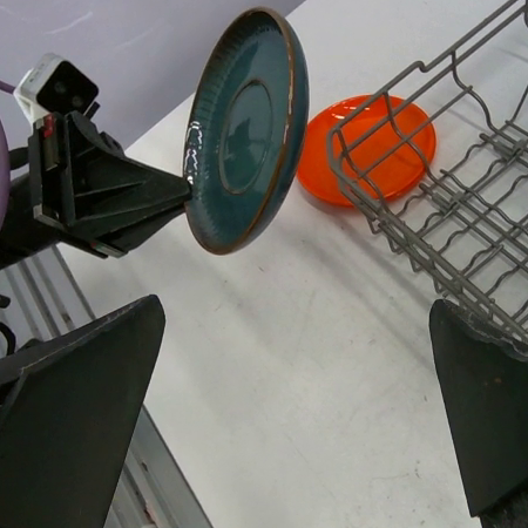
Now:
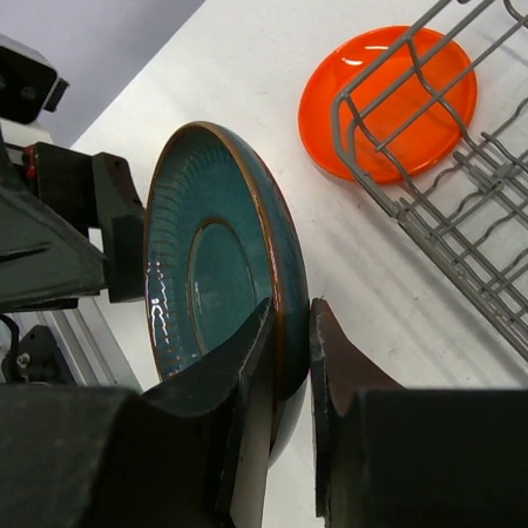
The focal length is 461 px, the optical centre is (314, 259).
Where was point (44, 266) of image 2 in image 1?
moved
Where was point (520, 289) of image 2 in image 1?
[476, 284]
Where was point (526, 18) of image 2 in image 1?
[469, 87]
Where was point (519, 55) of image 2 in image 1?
[466, 118]
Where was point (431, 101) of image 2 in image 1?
[401, 143]
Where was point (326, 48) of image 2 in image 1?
[315, 111]
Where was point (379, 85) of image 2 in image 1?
[359, 136]
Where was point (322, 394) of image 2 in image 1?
on the gripper
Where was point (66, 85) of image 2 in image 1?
moved
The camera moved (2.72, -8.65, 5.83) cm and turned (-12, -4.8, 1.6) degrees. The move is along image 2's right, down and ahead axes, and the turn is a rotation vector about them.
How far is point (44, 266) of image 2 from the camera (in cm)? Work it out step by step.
In image 1: it moved, so can't triangulate
Depth ≈ 20.7 cm
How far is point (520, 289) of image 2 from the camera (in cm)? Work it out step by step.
In image 1: (476, 284)
Lens distortion: small
Without the rotation = (476, 284) rotated by (12, 4.8, -1.6) degrees = (522, 181)
Shift in y = 181 - 289 = -108 px
Pixels from centre = 181 - 259 = -78 px
Depth = (focal length × move down - pixels from centre × move ahead) / shift = (461 × (-8.65) - (-78) × 5.83) / (-108) = (-3987.65 - (-454.74)) / (-108) = -3532.91 / (-108) = 32.7 cm
